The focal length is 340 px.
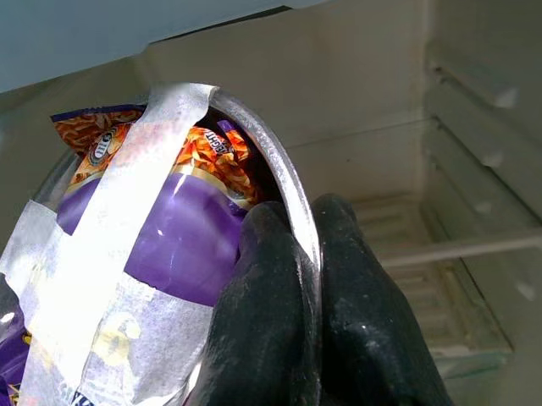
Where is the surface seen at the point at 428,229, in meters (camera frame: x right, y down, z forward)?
(0.226, 0.044, 0.477)

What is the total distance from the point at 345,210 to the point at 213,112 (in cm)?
4.9

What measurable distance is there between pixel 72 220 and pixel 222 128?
2.13 inches

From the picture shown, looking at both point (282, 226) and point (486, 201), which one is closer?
point (282, 226)

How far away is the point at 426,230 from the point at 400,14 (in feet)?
0.918

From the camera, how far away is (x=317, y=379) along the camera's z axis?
0.204ft

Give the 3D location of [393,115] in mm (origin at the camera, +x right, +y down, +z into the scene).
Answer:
(159, -106, 432)

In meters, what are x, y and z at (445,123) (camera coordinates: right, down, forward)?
(0.224, -0.094, 0.428)

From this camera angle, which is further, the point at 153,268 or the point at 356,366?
the point at 153,268

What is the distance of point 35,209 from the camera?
13.9 centimetres

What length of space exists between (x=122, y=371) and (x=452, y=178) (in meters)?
0.461

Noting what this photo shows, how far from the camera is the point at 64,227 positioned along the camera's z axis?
106mm

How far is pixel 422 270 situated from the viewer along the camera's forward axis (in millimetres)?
436

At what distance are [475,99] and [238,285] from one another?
39.6 centimetres

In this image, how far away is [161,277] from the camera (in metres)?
0.095

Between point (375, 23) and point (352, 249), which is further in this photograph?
point (375, 23)

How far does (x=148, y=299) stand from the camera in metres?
0.094

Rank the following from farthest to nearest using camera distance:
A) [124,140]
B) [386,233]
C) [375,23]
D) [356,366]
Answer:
1. [386,233]
2. [375,23]
3. [124,140]
4. [356,366]

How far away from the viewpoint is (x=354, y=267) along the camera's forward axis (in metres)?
0.064

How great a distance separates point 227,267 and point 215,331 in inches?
1.76

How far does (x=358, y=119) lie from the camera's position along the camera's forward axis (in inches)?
17.22

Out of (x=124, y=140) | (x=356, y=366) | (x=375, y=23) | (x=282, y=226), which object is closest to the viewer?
(x=356, y=366)

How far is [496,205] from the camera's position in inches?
14.23
